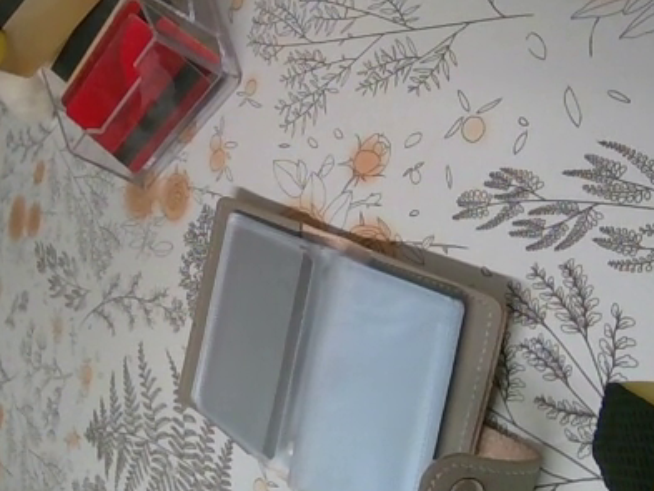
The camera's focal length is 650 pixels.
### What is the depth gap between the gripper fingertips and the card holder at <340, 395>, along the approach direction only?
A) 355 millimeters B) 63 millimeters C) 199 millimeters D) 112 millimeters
D)

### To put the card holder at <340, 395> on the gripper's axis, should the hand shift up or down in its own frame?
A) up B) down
B)

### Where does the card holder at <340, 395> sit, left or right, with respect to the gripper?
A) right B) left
A)

